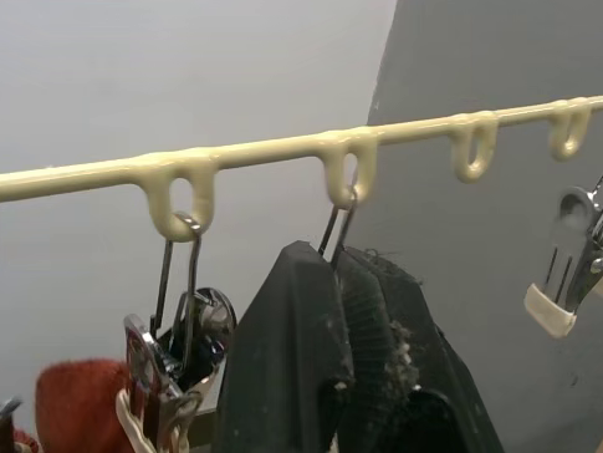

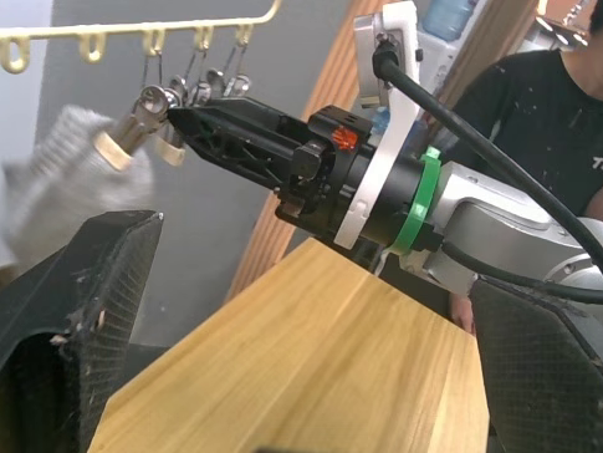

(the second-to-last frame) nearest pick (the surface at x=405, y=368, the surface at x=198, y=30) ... The surface at x=405, y=368
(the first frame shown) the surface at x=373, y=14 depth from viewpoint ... 78.4 cm
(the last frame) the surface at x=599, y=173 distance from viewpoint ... 96.1 cm
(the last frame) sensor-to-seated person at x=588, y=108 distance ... 93.3 cm
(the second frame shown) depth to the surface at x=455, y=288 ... 26.1 cm
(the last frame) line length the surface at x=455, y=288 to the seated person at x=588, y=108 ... 85.4 cm
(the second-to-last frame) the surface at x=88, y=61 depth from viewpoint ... 62.2 cm
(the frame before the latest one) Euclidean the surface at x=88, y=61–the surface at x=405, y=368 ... 66.7 cm
